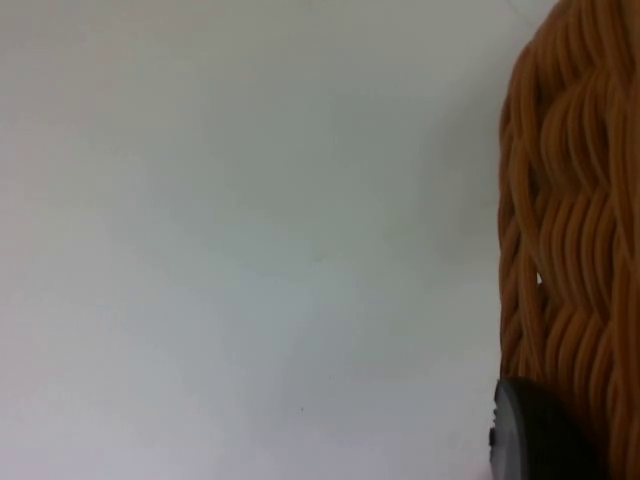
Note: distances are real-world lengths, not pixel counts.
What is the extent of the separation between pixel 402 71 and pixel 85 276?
19.7 cm

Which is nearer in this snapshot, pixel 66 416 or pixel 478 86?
pixel 66 416

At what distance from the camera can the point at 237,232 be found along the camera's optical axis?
30.0 centimetres

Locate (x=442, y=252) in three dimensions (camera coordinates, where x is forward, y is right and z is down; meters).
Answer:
(0.352, 0.068, 0.001)

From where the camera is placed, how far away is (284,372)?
1.023ft

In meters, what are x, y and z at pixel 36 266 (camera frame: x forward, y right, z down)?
(0.263, -0.122, 0.007)

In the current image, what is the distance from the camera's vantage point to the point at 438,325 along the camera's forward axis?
1.154 feet

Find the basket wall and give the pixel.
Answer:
(570, 230)

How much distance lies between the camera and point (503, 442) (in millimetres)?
119

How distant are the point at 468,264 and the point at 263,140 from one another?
0.14m

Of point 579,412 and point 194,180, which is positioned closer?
point 579,412

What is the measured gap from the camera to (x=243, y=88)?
30.1 cm

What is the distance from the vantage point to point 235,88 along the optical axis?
0.30 meters

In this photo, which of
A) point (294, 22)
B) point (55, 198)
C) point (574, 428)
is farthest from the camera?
point (294, 22)

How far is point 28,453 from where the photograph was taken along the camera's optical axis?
0.861ft

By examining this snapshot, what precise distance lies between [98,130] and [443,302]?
20.4 cm

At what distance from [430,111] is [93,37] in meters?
0.18

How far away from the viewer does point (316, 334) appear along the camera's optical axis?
0.32 meters
